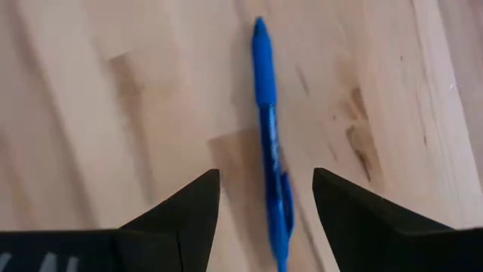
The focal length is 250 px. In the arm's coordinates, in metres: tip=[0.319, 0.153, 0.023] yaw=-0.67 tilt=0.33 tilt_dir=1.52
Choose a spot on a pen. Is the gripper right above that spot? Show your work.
Pen: pixel (277, 192)
Spot straight below the gripper: (274, 165)
Offset right in the image ≈ 0.001 m
Offset up in the image ≈ -0.014 m
Image right, in the arm's axes = (cos(yaw), sin(yaw)) = (cos(-0.67), sin(-0.67)) = (0.784, -0.621)
Image up, in the arm's axes = (-sin(yaw), cos(yaw)) = (0.621, 0.784)
Move = offset right * image right + offset up * image up = 0.001 * (0.784, -0.621) + (-0.014) * (0.621, 0.784) = (-0.008, -0.012) m
Target = tip + move = (0.319, 0.153) + (-0.008, -0.012) = (0.311, 0.141) m
Distance to move = sqrt((-0.008)^2 + (-0.012)^2) = 0.014 m
Lined up (within 0.02 m)? 0.014 < 0.02, so yes
